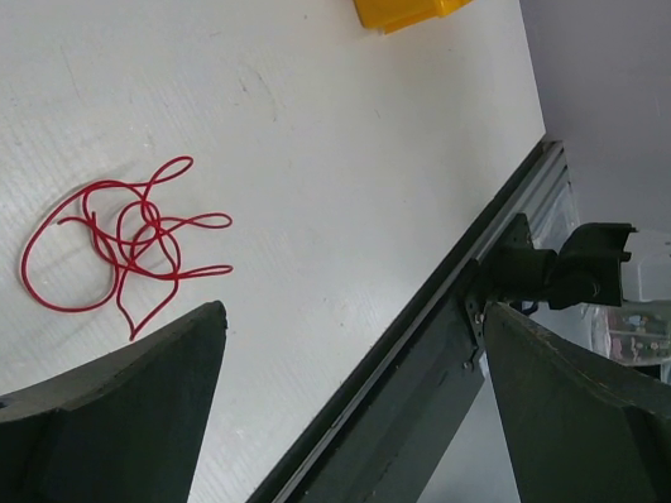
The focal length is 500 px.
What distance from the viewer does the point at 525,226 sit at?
0.650 m

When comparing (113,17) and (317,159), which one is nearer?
(113,17)

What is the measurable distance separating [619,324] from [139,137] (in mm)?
881

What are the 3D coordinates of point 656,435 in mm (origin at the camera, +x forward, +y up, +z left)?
(61, -24, -41)

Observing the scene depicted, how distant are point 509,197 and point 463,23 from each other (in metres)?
0.227

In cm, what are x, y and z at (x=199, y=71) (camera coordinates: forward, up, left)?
(30.1, 10.8, 8.2)

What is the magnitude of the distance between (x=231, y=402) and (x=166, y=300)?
82 millimetres

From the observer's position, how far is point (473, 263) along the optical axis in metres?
0.554

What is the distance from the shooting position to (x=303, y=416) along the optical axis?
36.8cm

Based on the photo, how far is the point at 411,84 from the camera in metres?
0.468

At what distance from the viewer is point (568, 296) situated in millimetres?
514

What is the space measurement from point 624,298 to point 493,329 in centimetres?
42.7

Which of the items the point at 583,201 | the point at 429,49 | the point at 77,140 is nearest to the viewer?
the point at 77,140

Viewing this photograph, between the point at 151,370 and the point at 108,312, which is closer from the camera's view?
the point at 151,370

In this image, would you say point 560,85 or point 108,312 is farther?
point 560,85

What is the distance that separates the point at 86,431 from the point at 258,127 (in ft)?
0.927

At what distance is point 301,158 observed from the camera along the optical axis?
364 mm

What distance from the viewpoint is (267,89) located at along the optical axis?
0.339 metres

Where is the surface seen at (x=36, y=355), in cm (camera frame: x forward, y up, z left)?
(23.9, -4.9, 14.2)

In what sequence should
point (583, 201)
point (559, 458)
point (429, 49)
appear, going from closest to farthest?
point (559, 458), point (429, 49), point (583, 201)

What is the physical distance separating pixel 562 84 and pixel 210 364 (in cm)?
75.7

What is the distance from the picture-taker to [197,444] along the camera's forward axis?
0.125 metres

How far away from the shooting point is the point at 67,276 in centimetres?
24.8
